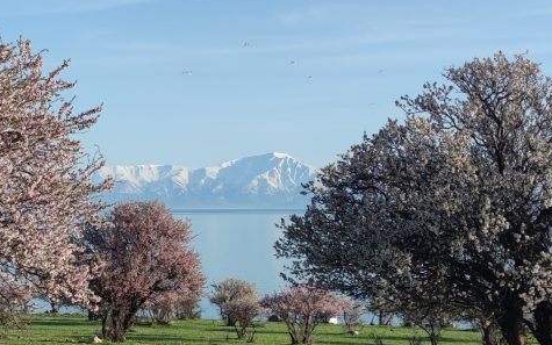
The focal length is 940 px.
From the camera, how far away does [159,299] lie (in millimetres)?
51495

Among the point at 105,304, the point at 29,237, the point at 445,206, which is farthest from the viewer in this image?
the point at 105,304

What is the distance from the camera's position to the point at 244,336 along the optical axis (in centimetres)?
5525

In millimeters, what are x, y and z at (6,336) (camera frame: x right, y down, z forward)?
(-4598, 2798, 15684)

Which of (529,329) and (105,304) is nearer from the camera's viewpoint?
(529,329)

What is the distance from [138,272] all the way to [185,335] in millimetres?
6927

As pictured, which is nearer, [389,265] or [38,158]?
[38,158]

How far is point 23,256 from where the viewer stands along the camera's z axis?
507 inches

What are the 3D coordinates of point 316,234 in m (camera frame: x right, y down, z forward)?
(1.08, 1.68, 25.75)

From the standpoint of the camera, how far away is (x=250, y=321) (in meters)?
60.9

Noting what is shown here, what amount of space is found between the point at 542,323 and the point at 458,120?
5740mm

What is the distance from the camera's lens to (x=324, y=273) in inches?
1002

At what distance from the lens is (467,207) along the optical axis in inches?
912

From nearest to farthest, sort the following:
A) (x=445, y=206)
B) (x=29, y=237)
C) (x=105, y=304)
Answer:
1. (x=29, y=237)
2. (x=445, y=206)
3. (x=105, y=304)

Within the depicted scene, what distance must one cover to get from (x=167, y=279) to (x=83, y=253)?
35.2 meters

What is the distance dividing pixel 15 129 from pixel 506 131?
15.1 meters

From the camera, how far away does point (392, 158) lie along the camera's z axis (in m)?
24.9

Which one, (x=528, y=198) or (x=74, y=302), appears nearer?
(x=74, y=302)

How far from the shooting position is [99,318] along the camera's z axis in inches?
2406

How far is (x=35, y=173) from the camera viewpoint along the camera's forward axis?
522 inches

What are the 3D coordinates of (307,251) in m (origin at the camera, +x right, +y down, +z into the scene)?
(0.84, 2.16, 25.84)

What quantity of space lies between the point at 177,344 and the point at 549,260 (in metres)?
25.9

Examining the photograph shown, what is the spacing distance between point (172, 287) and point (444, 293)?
28.2m
